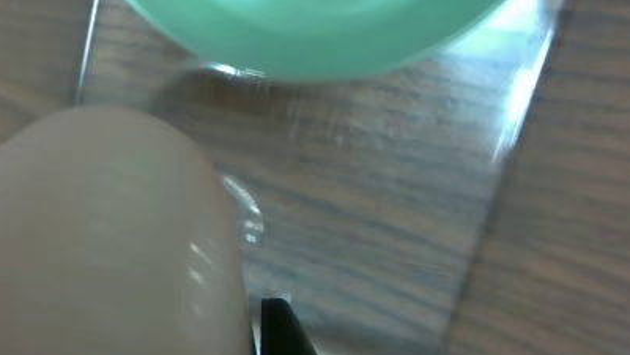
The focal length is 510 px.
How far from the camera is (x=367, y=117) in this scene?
18.6cm

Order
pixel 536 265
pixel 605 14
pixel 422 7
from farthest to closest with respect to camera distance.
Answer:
pixel 536 265
pixel 605 14
pixel 422 7

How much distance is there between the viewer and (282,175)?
19.2 centimetres

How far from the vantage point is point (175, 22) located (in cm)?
12.3

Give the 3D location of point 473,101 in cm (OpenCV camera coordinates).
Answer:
(5.4, -2.6, 18.4)

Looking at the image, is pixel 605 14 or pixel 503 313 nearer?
pixel 605 14

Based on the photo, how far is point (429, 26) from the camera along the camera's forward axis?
0.132 metres

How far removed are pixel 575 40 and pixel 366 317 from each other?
0.122 m

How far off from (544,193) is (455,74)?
0.052 metres

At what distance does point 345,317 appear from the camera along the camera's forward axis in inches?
8.04

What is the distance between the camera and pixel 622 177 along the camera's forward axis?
7.45 inches

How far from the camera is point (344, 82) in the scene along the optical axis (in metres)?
0.183

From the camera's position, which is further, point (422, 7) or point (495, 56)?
point (495, 56)

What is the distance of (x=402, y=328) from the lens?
0.671 ft

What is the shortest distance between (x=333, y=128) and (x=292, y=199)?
0.031 metres

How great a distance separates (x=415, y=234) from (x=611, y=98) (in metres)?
0.079

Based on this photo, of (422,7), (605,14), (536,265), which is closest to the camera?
(422,7)

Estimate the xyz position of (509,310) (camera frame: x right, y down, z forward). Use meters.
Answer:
(0.070, 0.048, 0.202)

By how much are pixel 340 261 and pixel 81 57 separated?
12.6 centimetres

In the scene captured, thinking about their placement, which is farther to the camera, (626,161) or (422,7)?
(626,161)

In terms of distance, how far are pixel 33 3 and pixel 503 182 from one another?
0.186 meters

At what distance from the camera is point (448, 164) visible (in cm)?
18.9

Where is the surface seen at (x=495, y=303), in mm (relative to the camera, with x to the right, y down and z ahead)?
(65, 46, 201)
